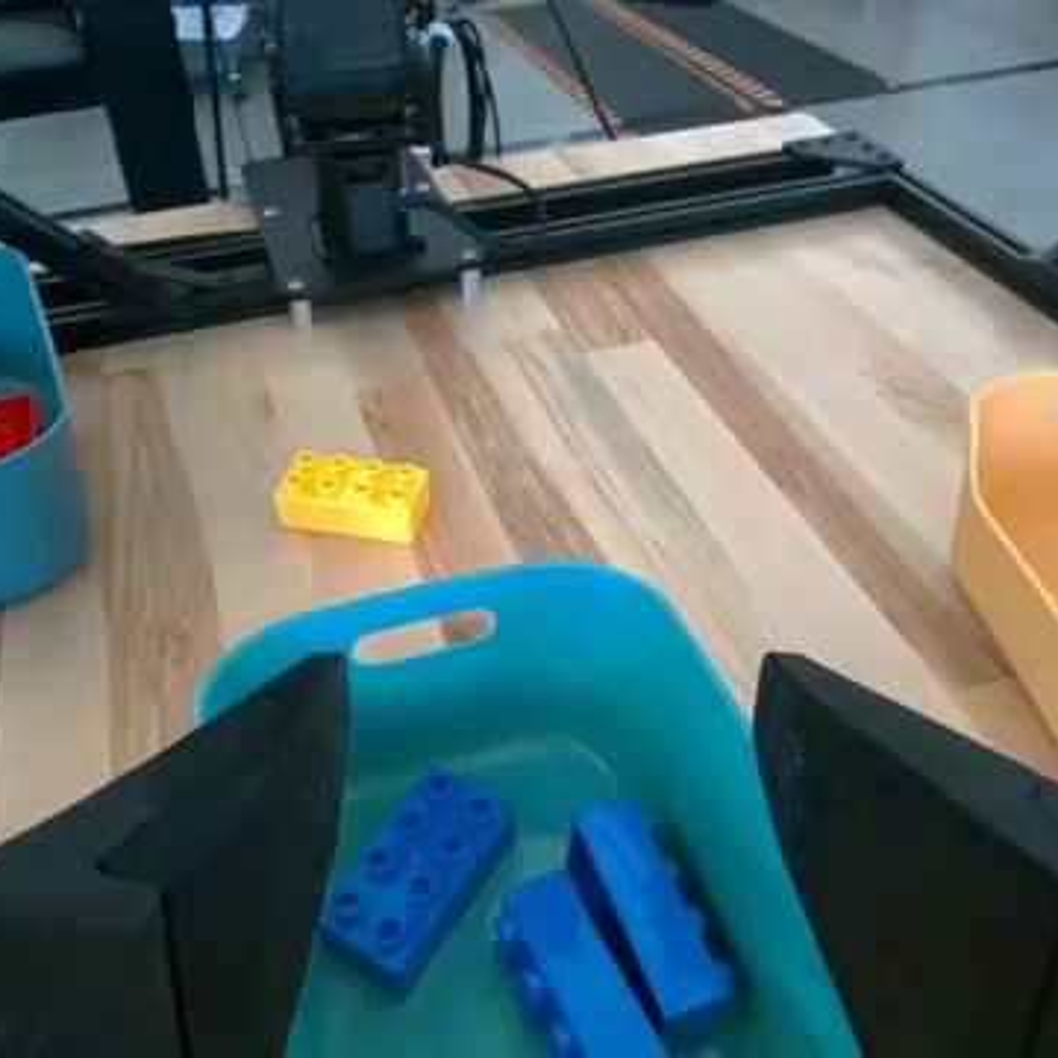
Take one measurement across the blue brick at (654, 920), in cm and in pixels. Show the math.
Actual span ≈ 2.5 cm
Endpoints: (609, 946), (686, 903)
Span in the image = sqrt((686 - 609)^2 + (946 - 903)^2) = 88 px
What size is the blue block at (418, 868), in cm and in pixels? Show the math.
Actual span ≈ 6.4 cm
Endpoints: (354, 961), (475, 787)
Span in the image = sqrt((475 - 354)^2 + (961 - 787)^2) = 212 px
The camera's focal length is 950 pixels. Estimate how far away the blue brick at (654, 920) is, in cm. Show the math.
Depth = focal length * actual span / span in the image = 950 * 2.5 / 88 = 27.0 cm
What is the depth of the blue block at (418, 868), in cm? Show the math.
Depth = focal length * actual span / span in the image = 950 * 6.4 / 212 = 28.7 cm
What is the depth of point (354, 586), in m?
0.413
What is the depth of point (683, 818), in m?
0.295
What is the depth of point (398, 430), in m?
0.495
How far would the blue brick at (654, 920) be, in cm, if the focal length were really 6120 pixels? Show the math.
Depth = focal length * actual span / span in the image = 6120 * 2.5 / 88 = 173.9 cm
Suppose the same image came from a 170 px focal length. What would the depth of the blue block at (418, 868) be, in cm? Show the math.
Depth = focal length * actual span / span in the image = 170 * 6.4 / 212 = 5.1 cm
